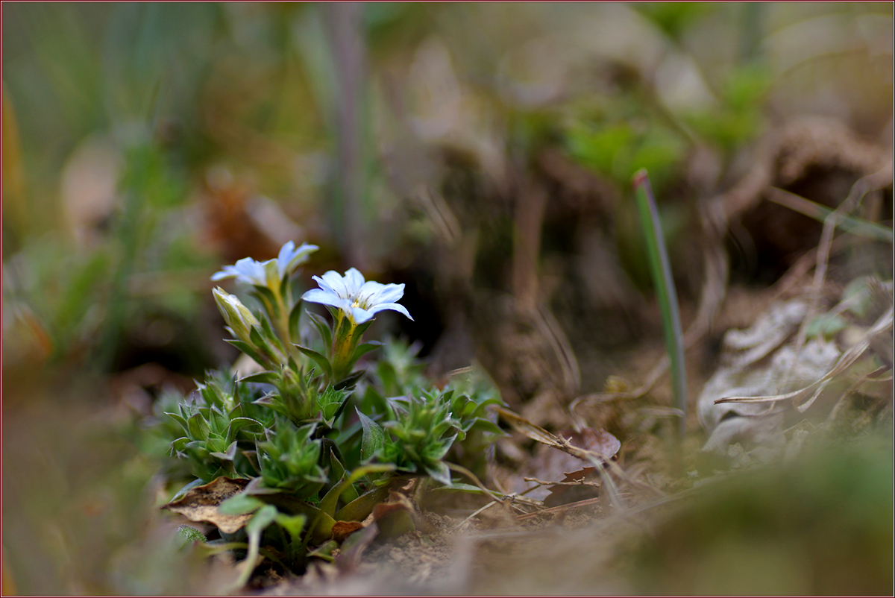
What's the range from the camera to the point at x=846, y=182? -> The depth is 5.6 in.
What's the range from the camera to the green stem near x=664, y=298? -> The depth is 4.2 in.
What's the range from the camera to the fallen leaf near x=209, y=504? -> The depth is 3.6 in.
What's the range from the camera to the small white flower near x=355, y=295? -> The depth is 3.8 in.
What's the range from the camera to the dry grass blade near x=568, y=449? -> The depth is 4.0 in.
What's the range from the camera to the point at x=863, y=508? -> The depth is 2.7 in.
